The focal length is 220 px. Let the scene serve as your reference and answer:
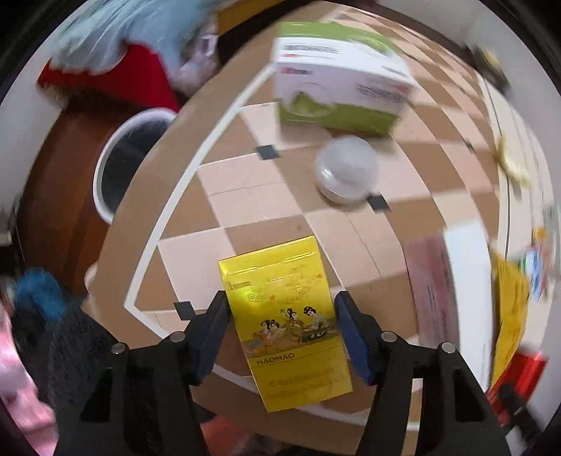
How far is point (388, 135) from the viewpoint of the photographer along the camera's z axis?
173mm

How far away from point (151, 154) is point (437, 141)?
1.003 ft

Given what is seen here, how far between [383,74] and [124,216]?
0.844 ft

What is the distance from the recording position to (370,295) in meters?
0.149

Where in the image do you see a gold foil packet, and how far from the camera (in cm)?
(285, 324), 11.5 cm

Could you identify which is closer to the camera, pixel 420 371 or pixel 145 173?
pixel 420 371

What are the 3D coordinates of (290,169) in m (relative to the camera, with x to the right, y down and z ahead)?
(0.007, -0.056, 0.171)

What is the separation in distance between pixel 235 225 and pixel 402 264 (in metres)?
0.136

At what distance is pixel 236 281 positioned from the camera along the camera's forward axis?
0.383ft

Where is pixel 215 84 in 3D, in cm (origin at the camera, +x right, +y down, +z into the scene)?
(-7.9, -18.2, 19.9)

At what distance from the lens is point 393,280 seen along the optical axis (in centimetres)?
15.0

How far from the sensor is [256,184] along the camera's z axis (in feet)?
0.560

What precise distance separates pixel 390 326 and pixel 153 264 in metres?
0.204

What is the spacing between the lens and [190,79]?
40.4 cm

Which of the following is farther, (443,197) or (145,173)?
(145,173)

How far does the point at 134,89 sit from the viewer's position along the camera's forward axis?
1.713 feet

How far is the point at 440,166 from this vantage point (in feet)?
0.539

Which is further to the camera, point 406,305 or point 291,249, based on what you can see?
point 406,305
